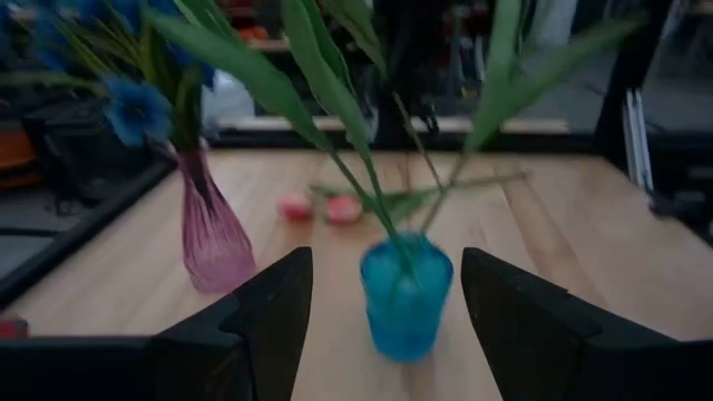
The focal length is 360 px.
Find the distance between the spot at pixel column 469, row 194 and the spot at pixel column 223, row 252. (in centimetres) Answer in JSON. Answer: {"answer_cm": 33.8}
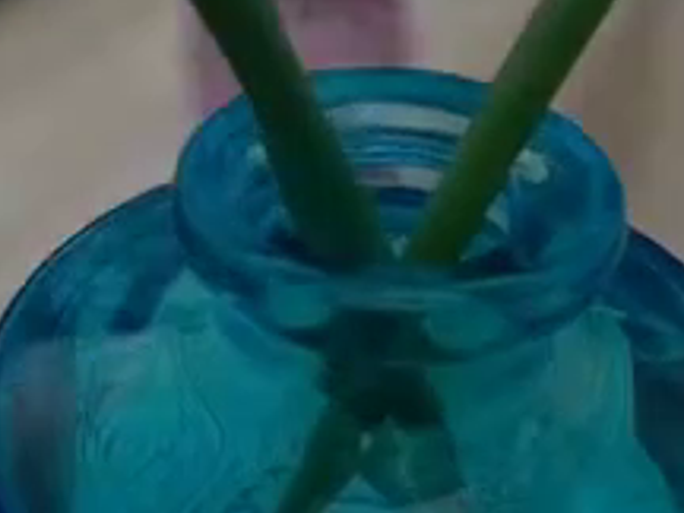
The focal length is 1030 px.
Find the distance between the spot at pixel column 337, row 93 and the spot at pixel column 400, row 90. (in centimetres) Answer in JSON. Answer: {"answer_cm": 0.6}
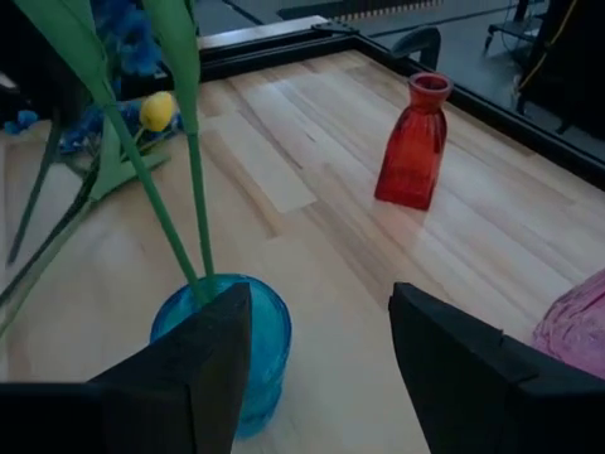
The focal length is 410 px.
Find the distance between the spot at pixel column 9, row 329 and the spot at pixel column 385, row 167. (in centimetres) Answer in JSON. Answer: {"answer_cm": 32.4}
